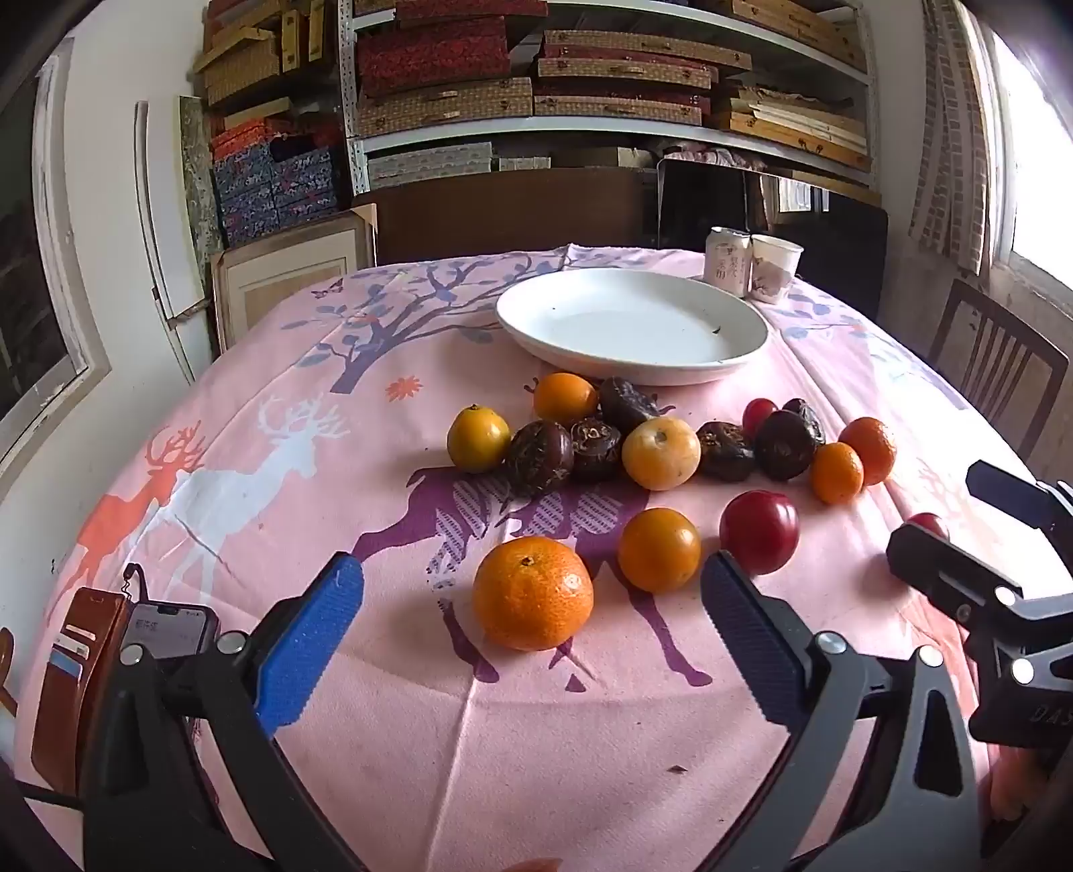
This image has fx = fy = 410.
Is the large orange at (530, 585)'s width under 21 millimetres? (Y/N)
N
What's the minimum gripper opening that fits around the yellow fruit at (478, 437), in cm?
~3.3 centimetres
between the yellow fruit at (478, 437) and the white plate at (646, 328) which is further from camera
The white plate
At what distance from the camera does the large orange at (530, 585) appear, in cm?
~14.1 centimetres
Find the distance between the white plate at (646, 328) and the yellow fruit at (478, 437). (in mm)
~244 millimetres
